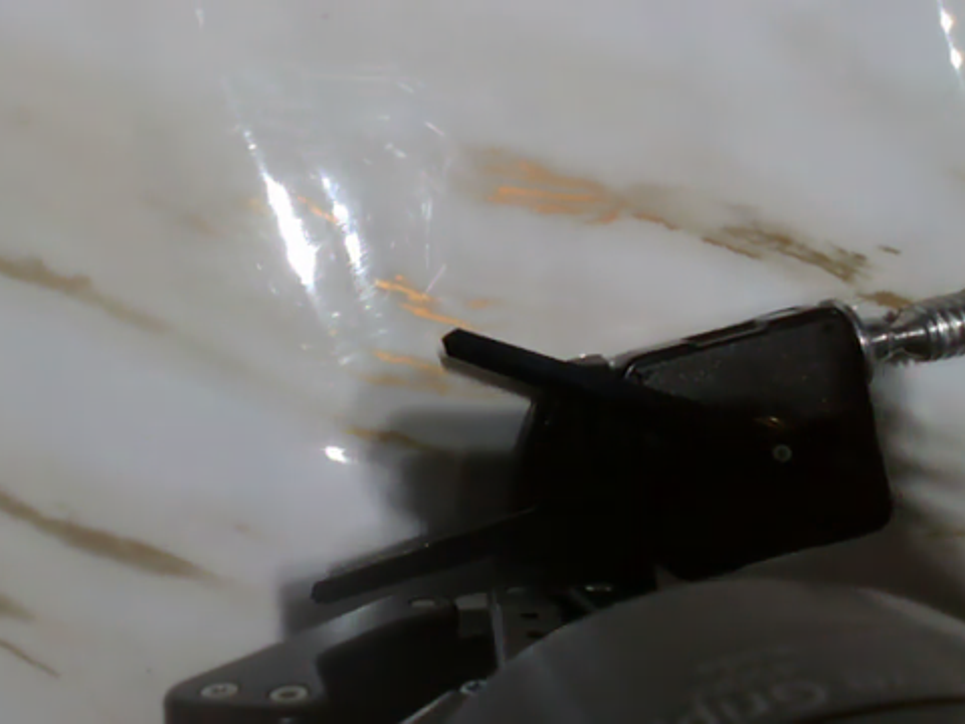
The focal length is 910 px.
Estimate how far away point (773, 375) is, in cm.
21.1
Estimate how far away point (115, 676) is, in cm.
24.4
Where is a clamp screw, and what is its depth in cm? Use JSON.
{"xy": [943, 320], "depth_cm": 22.0}
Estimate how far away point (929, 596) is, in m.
0.242
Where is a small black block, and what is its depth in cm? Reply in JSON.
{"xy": [775, 377], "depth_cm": 21.1}
